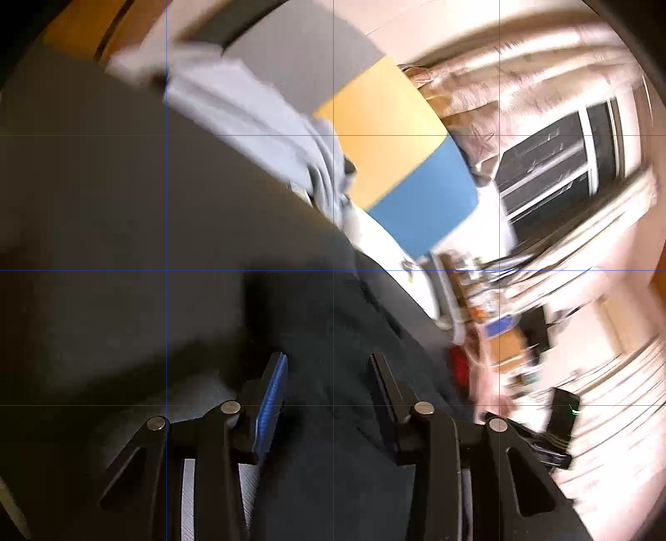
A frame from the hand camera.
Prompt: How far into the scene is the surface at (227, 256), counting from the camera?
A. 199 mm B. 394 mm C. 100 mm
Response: A

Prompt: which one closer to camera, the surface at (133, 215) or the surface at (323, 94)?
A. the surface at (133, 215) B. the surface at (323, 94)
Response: A

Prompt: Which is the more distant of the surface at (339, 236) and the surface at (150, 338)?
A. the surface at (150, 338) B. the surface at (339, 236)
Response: B

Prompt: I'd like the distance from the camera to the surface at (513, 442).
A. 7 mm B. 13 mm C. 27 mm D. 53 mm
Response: D

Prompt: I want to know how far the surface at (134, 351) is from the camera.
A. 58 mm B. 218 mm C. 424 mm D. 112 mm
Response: D

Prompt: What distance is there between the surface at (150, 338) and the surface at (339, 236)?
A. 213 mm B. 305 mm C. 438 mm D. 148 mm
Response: B

